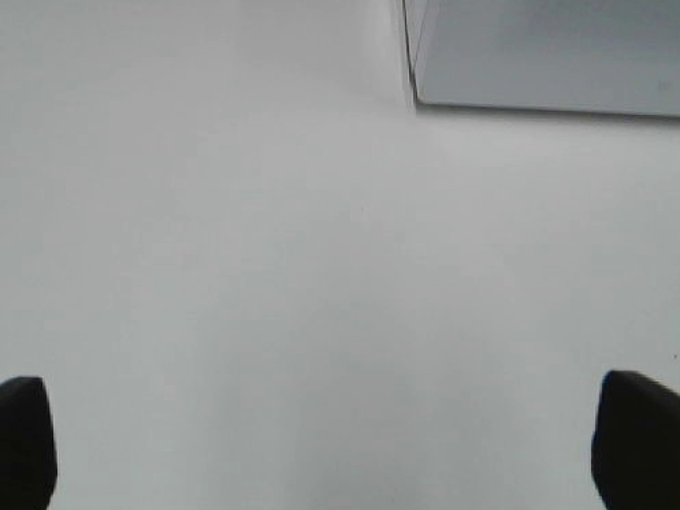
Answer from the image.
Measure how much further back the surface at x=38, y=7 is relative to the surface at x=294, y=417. 169 millimetres
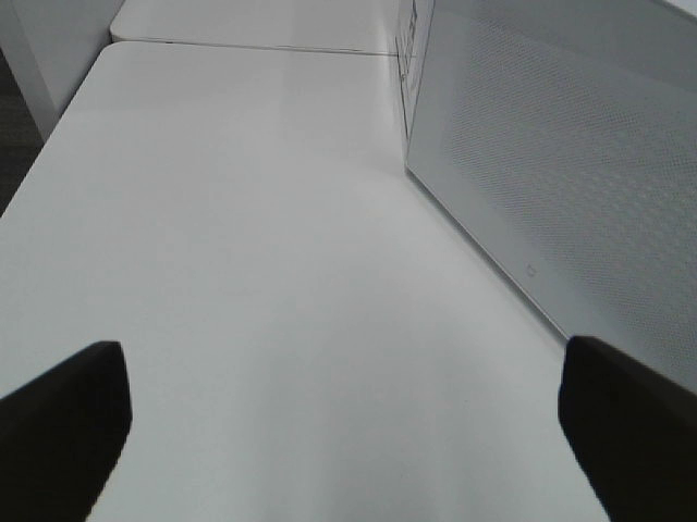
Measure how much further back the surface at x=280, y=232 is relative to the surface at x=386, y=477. 134 millimetres
